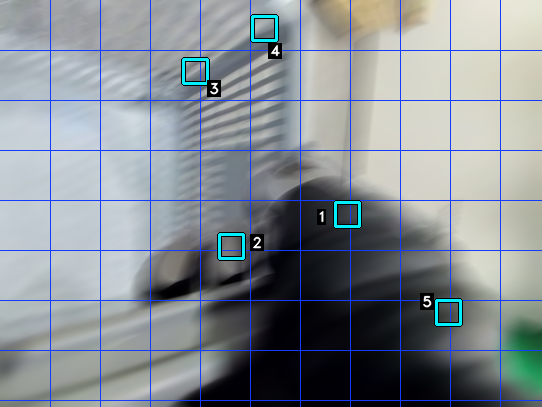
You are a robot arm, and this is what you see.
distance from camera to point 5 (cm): 4.5
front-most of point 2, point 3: point 2
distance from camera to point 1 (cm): 7.0
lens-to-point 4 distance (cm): 22.8
